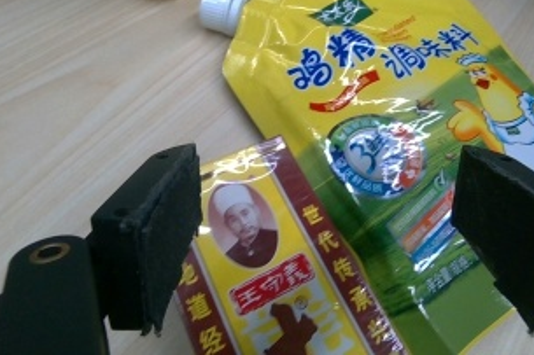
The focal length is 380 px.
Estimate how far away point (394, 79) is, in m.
0.183
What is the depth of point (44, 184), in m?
0.156
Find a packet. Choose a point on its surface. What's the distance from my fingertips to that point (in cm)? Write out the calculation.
Where the fingertips would meet: pixel (326, 170), depth ≈ 11.4 cm
Packet: pixel (274, 298), depth ≈ 12.3 cm
Forward = object depth - fingertip depth = 12.3 - 11.4 = 0.9 cm
Right of the fingertips ≈ -1.6 cm
Down from the fingertips ≈ 4.2 cm
Straight-line distance = √(forward² + right² + down²) = √(0.9² + (-1.6)² + 4.2²) = 4.6 cm
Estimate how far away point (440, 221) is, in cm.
14.8
